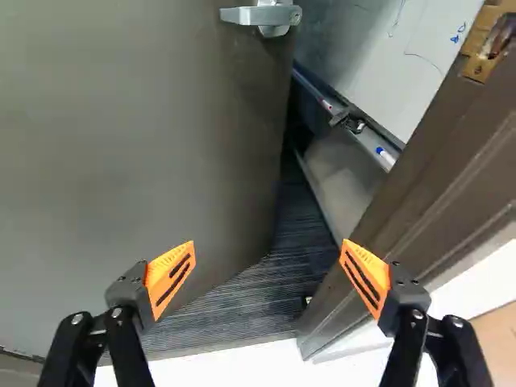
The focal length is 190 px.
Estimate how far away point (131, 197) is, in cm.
45.2
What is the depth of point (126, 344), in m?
0.088
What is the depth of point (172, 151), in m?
0.436
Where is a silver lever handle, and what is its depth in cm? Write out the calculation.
Pixel: (272, 16)
Endpoints: (221, 18), (301, 18)
Size in pixels = 301 - 221 = 80 px
Real size: about 14.1 cm
Distance = focal length * real size / size in pixels = 190 * 14.1 / 80 = 33.5 cm
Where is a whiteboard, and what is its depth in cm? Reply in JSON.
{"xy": [385, 52], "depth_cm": 65.2}
